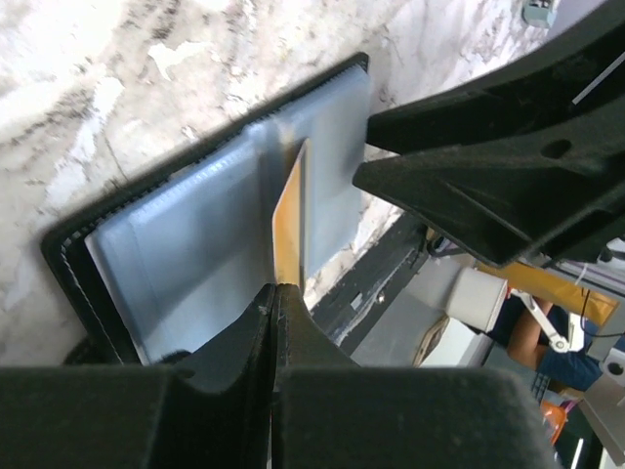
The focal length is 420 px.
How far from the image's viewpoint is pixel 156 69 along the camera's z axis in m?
0.112

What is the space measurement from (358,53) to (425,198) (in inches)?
2.87

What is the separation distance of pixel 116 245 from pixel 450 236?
0.483ft

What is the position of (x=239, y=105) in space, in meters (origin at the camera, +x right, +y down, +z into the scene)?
(-0.025, -0.044, 0.144)

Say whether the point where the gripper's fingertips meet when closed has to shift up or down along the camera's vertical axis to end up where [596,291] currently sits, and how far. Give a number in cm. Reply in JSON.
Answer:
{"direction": "down", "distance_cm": 7.8}

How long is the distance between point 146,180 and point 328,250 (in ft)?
0.410

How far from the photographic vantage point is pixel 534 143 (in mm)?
158

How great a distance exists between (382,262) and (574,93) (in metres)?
0.202

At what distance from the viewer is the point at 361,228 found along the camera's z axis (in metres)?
0.293

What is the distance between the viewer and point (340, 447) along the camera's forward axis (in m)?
0.030

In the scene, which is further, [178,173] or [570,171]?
[570,171]

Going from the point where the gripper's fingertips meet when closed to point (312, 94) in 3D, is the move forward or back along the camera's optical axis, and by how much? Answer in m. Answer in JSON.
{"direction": "forward", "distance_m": 0.020}

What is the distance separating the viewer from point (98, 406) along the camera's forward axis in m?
0.031

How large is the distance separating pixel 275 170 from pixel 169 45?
0.199 ft

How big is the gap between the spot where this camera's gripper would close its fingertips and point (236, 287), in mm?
29

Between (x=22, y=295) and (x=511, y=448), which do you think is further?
(x=22, y=295)

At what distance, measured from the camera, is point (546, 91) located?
18.4cm

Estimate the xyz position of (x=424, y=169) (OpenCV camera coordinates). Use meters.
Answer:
(0.047, -0.027, 0.180)

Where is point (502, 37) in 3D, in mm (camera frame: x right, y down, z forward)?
(174, -181, 394)

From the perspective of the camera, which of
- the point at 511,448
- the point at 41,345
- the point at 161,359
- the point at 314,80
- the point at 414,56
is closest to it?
the point at 511,448

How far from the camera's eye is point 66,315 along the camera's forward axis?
0.389 ft

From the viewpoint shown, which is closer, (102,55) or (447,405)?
(447,405)

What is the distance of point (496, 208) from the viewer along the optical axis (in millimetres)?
185

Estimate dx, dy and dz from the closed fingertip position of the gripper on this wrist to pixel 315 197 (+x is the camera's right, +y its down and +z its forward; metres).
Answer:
(0.014, -0.037, 0.044)

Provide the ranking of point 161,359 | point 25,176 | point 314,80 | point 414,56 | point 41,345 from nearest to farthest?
point 25,176 < point 41,345 < point 161,359 < point 314,80 < point 414,56

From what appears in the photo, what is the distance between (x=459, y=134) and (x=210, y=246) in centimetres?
13.3

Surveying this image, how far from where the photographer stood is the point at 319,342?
3.58 inches
